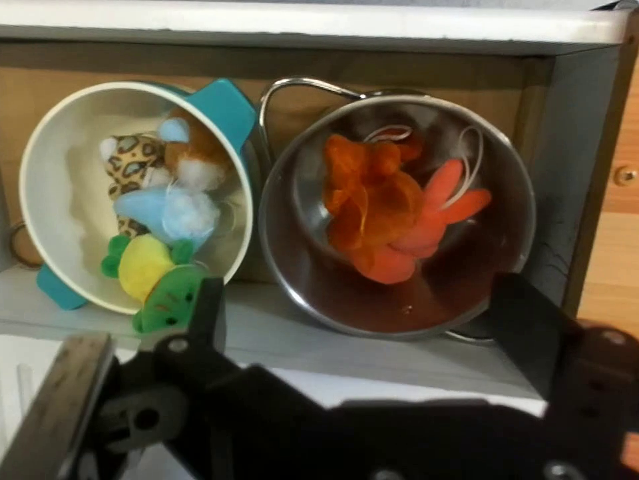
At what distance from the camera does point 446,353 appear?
Around 10.2 inches.
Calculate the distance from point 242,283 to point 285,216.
Around 2.8 inches.
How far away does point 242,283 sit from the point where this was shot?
Around 12.4 inches.
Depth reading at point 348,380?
Around 9.3 inches.
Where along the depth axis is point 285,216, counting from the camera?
Around 10.4 inches.
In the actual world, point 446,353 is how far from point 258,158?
Around 5.7 inches.
